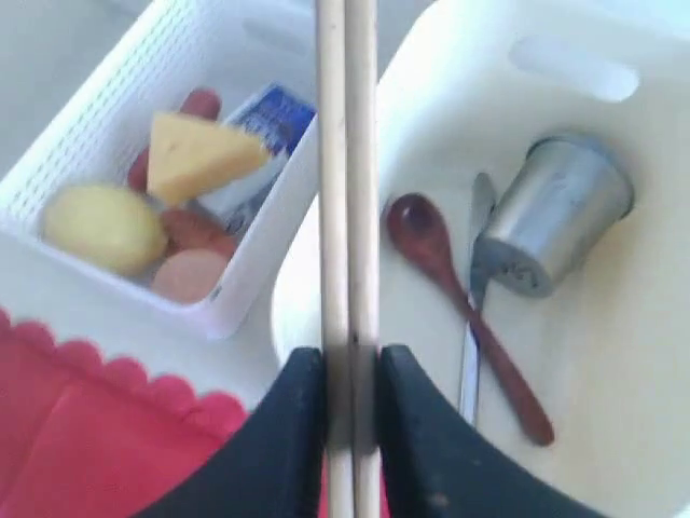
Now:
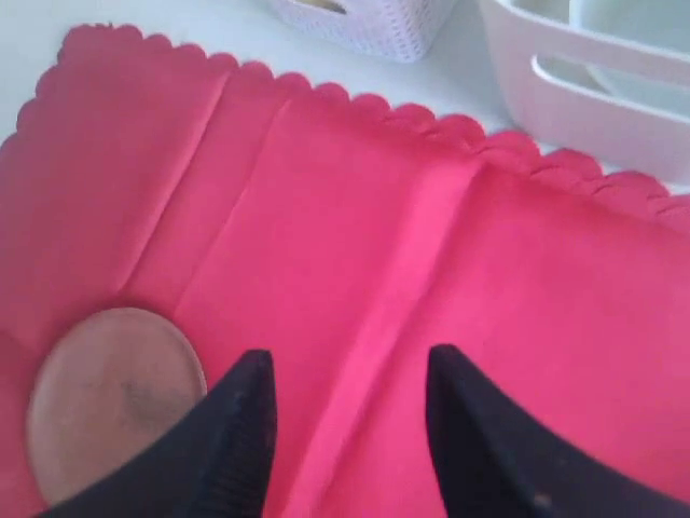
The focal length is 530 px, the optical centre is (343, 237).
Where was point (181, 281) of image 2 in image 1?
out of view
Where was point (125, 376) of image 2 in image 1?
out of view
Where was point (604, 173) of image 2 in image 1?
hidden
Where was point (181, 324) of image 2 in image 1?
out of view
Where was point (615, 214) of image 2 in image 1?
out of view
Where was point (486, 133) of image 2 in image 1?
hidden
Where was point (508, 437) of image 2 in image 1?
on the gripper
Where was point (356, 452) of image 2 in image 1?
out of view
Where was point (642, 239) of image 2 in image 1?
out of view
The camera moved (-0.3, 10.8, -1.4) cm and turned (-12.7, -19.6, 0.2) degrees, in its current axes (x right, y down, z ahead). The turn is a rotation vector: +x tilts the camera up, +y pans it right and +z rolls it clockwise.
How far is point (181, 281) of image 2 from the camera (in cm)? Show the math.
Same point in image 1: out of view, so can't triangulate
Depth ≈ 39.3 cm
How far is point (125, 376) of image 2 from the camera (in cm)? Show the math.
Same point in image 1: out of view, so can't triangulate
Depth ≈ 37.9 cm
